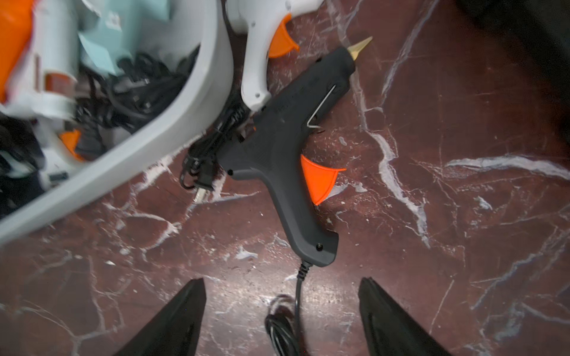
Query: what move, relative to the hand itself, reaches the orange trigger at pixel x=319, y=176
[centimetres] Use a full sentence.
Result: Using the gripper's own axes, the move from the fingertips to the orange trigger at pixel x=319, y=176 is 4 cm to the right, 0 cm up and 10 cm forward.
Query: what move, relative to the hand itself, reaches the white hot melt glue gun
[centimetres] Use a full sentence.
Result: Using the gripper's own axes, the move from the fingertips to the white hot melt glue gun is 2 cm to the left, 13 cm up and 17 cm forward.
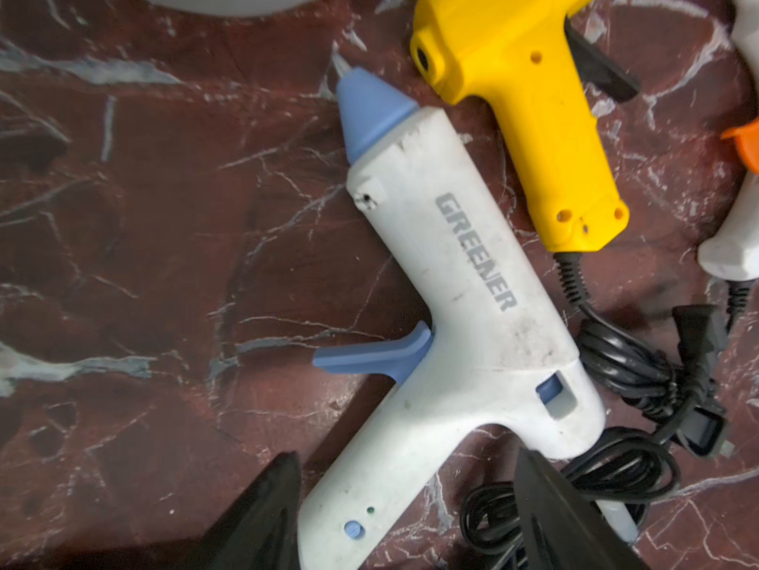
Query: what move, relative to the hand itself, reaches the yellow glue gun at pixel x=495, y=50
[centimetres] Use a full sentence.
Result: Using the gripper's own axes, the move from the fingertips to the yellow glue gun at pixel x=495, y=50 is 3 cm to the right, 11 cm up and 7 cm forward.
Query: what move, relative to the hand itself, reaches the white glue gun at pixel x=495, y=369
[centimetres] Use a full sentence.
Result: Using the gripper's own axes, the move from the fingertips to the white glue gun at pixel x=495, y=369 is 3 cm to the right, 1 cm up and 3 cm forward.
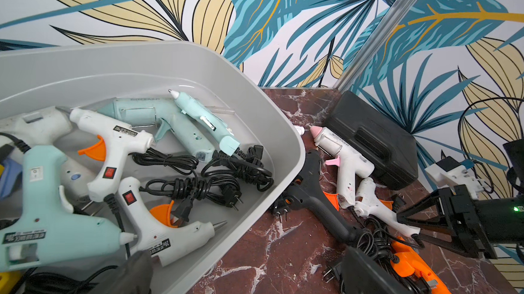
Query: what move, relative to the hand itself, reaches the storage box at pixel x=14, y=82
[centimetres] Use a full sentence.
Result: Using the gripper's own axes, the move from the fingertips to the storage box at pixel x=14, y=82 is 30 cm to the left, 4 cm up and 20 cm forward.
